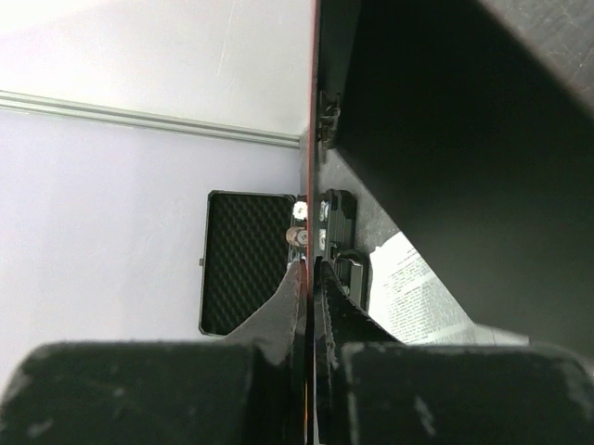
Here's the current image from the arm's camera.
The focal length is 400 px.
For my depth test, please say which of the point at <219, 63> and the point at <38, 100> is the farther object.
point at <38, 100>
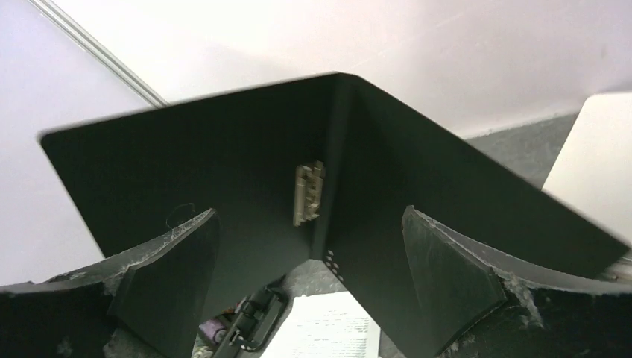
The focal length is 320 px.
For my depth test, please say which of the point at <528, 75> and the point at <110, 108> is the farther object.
point at <110, 108>
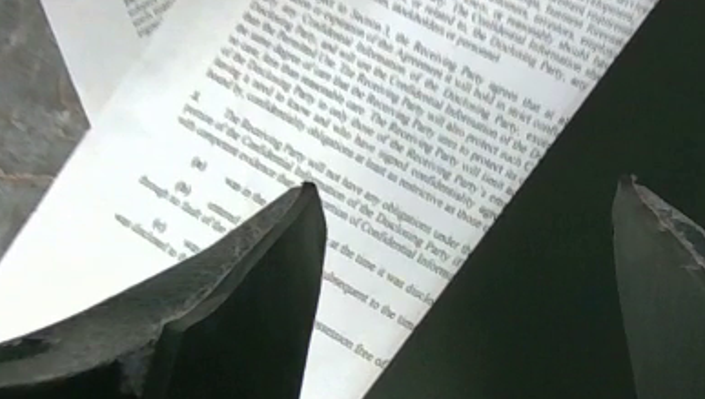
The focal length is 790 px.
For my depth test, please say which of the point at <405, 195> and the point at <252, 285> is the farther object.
point at <405, 195>
